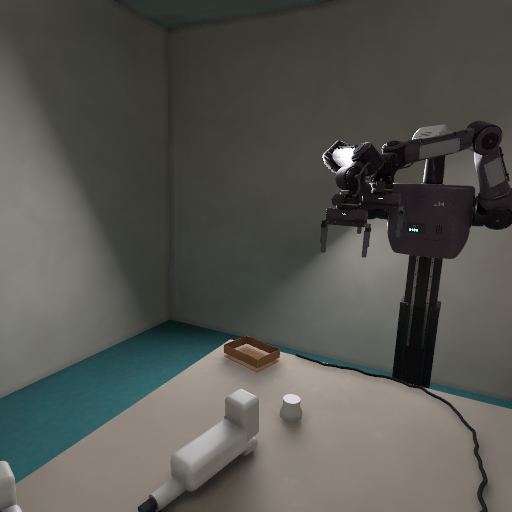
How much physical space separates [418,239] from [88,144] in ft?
7.915

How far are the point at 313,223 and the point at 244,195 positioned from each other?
2.156 feet

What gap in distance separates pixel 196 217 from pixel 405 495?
118.16 inches

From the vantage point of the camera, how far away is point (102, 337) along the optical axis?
3.200 metres

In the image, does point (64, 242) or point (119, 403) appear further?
point (64, 242)

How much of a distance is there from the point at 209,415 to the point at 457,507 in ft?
2.166

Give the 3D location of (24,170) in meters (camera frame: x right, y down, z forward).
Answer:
(-1.452, -0.536, 2.464)

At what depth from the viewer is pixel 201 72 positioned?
3352 millimetres

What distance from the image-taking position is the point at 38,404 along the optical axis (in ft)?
8.038

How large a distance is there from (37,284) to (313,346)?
83.81 inches

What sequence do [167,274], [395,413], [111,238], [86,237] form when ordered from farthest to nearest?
[167,274]
[111,238]
[86,237]
[395,413]

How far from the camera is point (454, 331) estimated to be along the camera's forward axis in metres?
2.766

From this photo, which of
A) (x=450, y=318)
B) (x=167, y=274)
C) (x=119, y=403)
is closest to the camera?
(x=119, y=403)

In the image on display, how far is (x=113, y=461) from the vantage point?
0.967 m

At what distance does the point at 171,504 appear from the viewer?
2.779 ft

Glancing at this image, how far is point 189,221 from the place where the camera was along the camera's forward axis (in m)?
3.660

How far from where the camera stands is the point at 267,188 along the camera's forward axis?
127.75 inches

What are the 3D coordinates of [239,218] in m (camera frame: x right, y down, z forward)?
(-0.143, -0.326, 3.411)

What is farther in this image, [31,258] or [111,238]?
[111,238]

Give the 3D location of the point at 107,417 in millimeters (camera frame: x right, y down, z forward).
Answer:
(-887, 964, 2345)

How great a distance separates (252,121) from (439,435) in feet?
8.858

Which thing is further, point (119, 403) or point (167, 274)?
point (167, 274)

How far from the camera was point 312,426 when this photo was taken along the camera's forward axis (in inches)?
44.55
